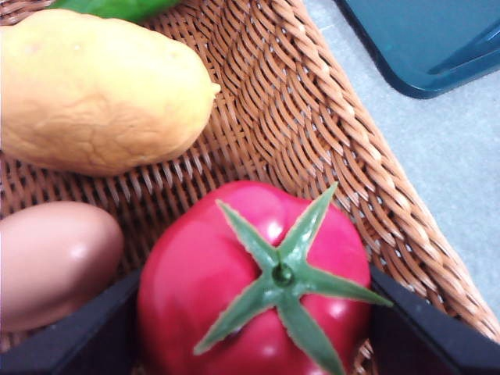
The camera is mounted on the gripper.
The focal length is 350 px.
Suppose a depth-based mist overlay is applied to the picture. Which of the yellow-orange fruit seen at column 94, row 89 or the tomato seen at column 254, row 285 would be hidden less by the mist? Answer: the tomato
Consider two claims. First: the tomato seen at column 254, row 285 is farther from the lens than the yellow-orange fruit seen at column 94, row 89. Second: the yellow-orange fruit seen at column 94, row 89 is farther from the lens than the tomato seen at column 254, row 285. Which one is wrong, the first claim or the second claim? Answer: the first claim
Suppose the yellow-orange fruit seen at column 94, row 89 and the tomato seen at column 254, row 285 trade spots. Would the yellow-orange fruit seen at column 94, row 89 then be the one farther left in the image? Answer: no
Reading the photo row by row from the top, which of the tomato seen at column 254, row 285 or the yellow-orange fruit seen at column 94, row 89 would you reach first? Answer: the yellow-orange fruit
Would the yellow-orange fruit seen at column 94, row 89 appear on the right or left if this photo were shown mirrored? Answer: right
